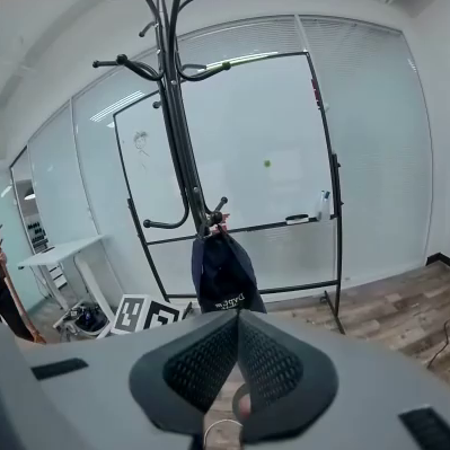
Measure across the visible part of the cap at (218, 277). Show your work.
Actual size ≈ 12.3 cm
Opposite edges: (194, 284), (253, 269)
Apparent size = sqrt((253 - 194)^2 + (284 - 269)^2) = 61 px
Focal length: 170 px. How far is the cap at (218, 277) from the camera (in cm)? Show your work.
Distance = focal length * actual size / apparent size = 170 * 12.3 / 61 = 34.3 cm
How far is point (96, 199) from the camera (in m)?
1.339
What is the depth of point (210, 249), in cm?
32.8
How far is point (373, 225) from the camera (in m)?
1.199
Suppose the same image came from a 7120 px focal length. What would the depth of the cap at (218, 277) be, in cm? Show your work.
Distance = focal length * actual size / apparent size = 7120 * 12.3 / 61 = 1435.7 cm
